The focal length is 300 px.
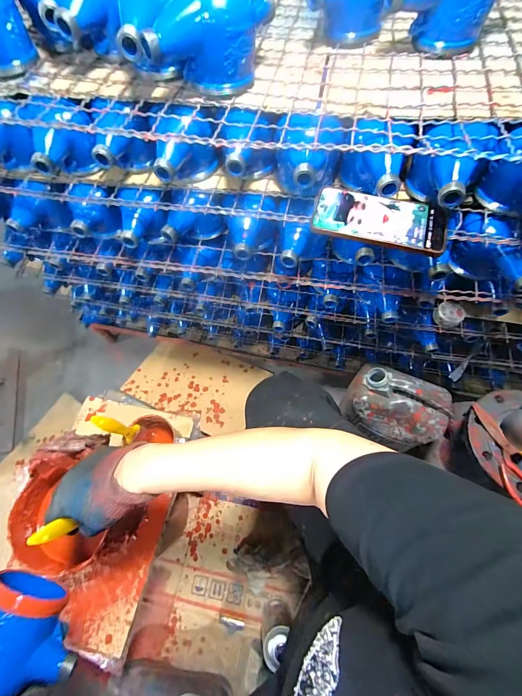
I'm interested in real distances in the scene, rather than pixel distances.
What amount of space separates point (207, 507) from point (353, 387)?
18.61 inches

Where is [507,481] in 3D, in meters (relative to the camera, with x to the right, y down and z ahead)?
(0.449, 0.243, 0.550)

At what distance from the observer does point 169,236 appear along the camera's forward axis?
45.8 cm

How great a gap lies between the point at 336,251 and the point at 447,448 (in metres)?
0.617

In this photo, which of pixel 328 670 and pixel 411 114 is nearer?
pixel 328 670

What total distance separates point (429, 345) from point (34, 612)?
0.654m

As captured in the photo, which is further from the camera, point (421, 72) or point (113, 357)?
point (113, 357)

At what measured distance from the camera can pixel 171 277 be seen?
62.6 cm

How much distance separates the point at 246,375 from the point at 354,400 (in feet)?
1.234

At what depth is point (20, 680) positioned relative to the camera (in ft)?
0.871

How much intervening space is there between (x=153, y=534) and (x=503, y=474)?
650 mm

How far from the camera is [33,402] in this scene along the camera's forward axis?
0.927 meters

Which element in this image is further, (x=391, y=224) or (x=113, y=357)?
(x=113, y=357)

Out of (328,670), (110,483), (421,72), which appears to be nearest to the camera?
(328,670)

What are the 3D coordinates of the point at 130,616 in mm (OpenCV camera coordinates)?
(-215, 440, 495)

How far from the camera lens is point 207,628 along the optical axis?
0.661 meters

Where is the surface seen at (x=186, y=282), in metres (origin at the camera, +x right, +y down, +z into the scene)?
(-0.132, -0.116, 0.532)

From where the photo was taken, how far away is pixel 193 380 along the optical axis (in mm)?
916

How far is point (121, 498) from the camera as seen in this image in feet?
1.056

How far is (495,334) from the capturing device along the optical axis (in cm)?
53.1

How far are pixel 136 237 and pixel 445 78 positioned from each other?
438mm

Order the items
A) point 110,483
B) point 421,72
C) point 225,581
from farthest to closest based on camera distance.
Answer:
point 225,581 → point 421,72 → point 110,483

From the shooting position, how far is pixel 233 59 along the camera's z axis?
32.8cm
